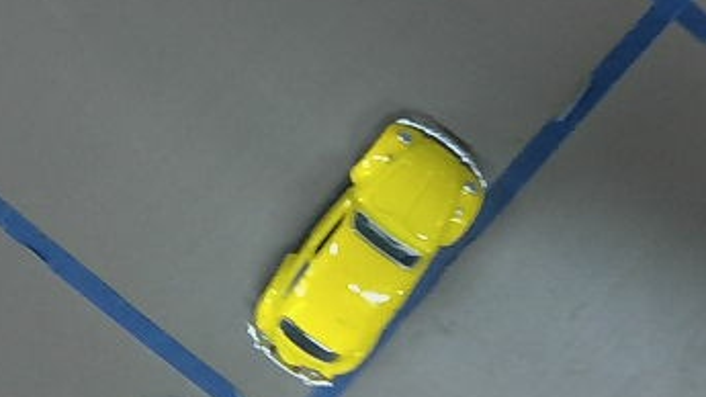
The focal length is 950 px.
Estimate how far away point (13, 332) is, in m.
0.373
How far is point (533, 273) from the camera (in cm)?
36.0
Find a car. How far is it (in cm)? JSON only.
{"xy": [416, 187], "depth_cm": 35.2}
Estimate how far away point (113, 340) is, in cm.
37.2
